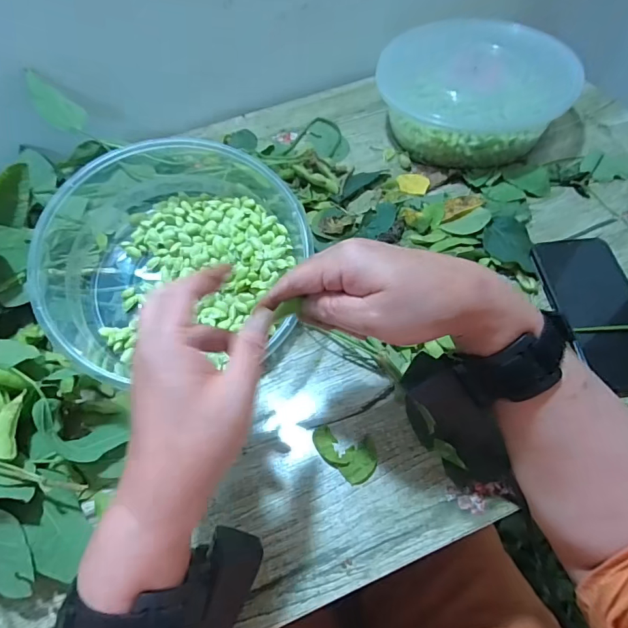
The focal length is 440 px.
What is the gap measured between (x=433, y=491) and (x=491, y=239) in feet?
0.859

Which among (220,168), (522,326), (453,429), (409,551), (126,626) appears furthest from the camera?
(220,168)

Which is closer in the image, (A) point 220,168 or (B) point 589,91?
(A) point 220,168

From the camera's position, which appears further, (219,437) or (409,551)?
(409,551)

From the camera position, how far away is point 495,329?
9.84 inches

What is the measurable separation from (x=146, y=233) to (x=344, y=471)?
0.298 metres

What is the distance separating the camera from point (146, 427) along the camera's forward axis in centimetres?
22.6

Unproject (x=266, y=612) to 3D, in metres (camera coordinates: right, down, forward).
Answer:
(-0.034, 0.212, 0.313)

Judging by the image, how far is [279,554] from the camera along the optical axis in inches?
13.07

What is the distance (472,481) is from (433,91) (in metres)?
0.485

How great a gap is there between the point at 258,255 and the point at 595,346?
1.054 feet

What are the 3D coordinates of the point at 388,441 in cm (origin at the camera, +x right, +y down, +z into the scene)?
(6.3, 10.8, 37.1)

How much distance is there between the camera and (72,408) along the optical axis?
38.8 cm

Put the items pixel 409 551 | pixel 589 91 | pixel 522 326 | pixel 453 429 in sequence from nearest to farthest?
pixel 522 326 < pixel 409 551 < pixel 453 429 < pixel 589 91

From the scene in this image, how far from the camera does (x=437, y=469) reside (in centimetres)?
35.3

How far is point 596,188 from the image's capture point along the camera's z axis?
0.514 meters

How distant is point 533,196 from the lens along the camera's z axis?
0.511 metres

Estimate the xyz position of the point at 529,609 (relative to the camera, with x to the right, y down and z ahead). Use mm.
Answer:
(233, 319, 475)

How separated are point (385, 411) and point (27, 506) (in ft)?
0.937

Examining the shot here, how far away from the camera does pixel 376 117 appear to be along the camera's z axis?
2.025 feet

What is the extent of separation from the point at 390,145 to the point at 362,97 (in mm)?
120

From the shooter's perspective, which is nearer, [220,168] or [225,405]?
[225,405]

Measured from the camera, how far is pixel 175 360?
0.764ft
